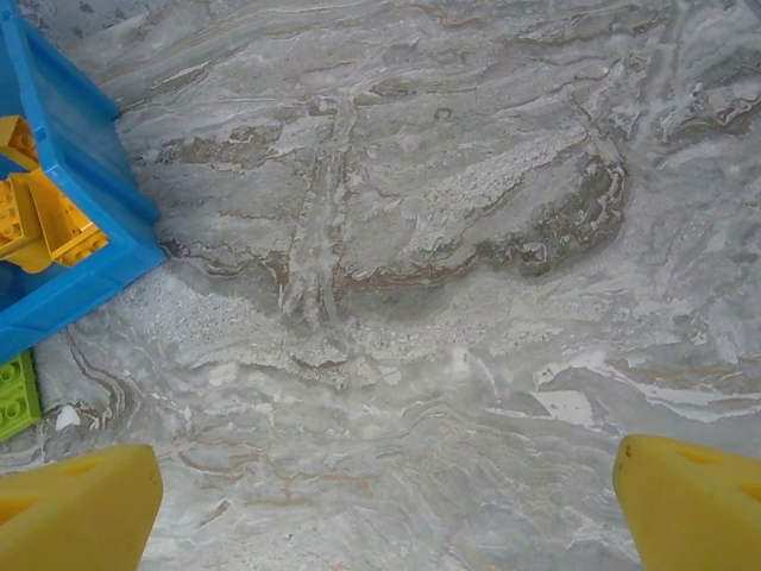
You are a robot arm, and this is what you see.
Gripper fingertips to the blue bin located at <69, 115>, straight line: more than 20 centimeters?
Yes
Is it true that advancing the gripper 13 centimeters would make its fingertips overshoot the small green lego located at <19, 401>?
No
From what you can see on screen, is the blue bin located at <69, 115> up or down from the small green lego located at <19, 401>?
Up
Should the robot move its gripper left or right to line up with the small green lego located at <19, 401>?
Left
